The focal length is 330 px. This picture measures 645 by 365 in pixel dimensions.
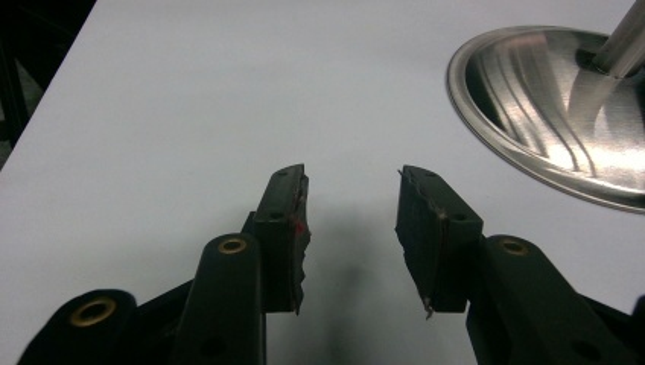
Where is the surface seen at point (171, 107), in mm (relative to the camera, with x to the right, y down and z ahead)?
(-81, -40, 175)

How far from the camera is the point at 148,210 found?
13.5 centimetres

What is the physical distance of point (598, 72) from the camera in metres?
0.180

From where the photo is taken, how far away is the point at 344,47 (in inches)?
8.27

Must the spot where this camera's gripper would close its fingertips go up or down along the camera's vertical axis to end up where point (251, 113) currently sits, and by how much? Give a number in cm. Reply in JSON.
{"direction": "up", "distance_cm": 3.8}

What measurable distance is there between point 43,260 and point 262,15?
0.646 feet

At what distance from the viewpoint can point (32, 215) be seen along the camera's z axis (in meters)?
0.134

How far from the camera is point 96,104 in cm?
17.7

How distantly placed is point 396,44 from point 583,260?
15.7 cm

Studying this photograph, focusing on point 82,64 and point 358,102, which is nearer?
point 358,102

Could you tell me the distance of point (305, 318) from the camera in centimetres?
11.0

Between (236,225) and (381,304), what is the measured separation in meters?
0.062

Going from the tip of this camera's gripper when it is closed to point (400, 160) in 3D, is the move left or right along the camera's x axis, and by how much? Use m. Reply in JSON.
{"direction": "right", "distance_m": 0.026}

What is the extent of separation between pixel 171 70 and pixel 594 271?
0.742 ft

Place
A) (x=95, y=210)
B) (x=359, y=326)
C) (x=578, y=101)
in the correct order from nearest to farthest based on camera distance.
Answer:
(x=359, y=326) → (x=95, y=210) → (x=578, y=101)

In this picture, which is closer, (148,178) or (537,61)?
(148,178)

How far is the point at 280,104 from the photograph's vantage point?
17.7 cm

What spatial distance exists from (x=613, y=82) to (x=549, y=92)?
0.118 feet

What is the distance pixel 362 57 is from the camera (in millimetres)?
204

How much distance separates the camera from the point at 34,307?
0.366 ft

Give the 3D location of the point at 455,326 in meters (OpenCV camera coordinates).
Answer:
(0.044, 0.047, 0.108)

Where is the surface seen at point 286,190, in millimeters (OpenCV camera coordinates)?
(-9, 2, 83)

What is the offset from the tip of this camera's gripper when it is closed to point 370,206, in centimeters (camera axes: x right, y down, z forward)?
(1.0, 0.8, 2.5)

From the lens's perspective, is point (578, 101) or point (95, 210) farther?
point (578, 101)

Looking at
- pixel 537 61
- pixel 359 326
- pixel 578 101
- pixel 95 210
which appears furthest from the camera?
pixel 537 61

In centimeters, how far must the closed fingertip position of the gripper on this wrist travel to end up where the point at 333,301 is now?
3.9

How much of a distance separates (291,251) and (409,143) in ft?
0.348
